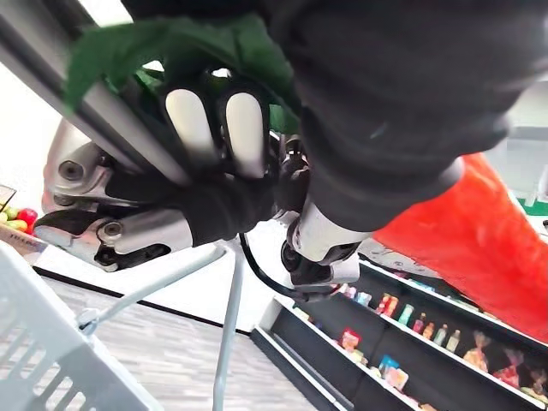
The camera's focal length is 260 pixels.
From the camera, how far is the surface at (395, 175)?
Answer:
Estimated at 7.1 cm.
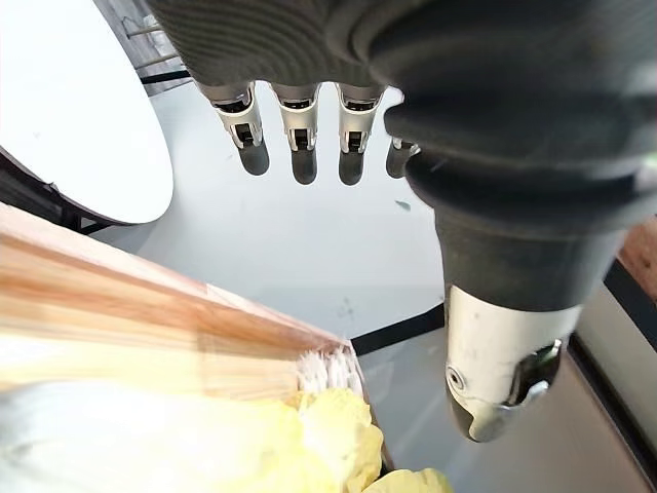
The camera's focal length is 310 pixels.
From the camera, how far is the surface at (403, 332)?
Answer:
Estimated at 74.2 cm.
